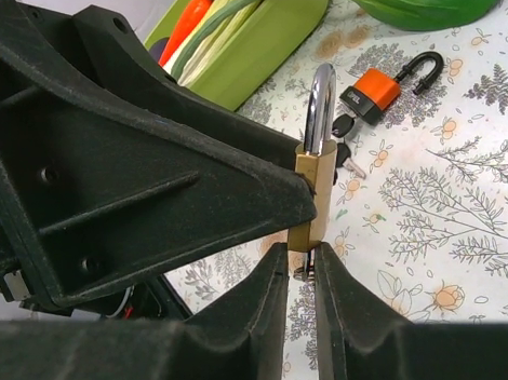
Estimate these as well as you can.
(1) Moving straight from the camera at a steady speed, which of the thin key at 344,161 or the brass padlock would be reached later?
Solution: the thin key
(2) If someone said the thin key at 344,161 is farther from the camera than the brass padlock, would they be wrong or right?
Solution: right
